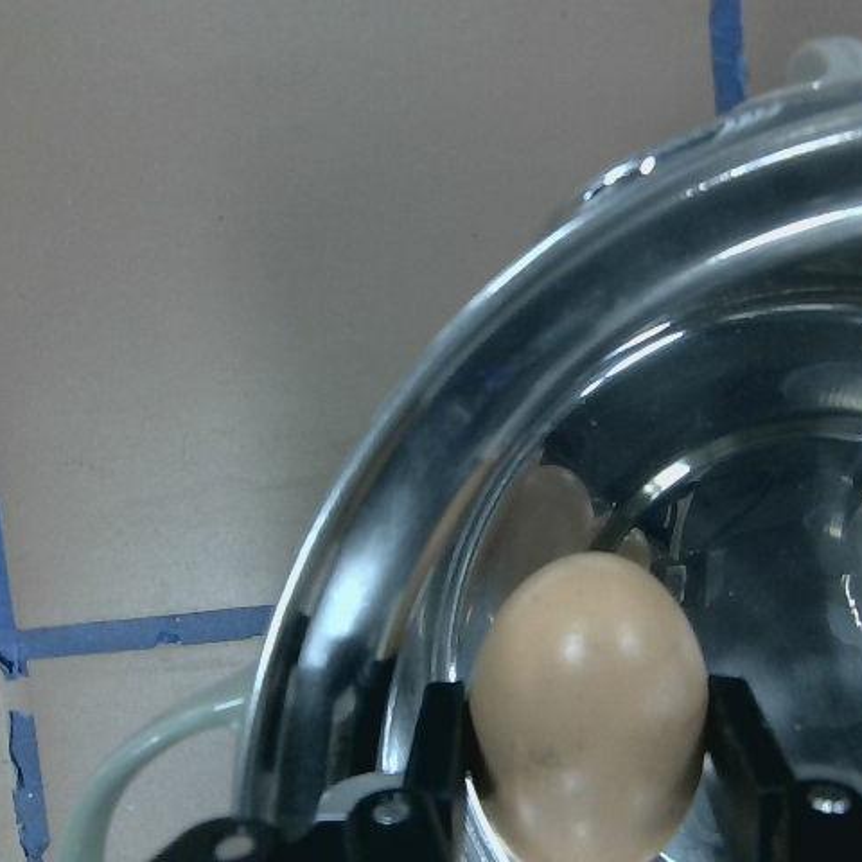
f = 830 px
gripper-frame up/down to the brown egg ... Up 18 mm
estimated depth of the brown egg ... 138 mm
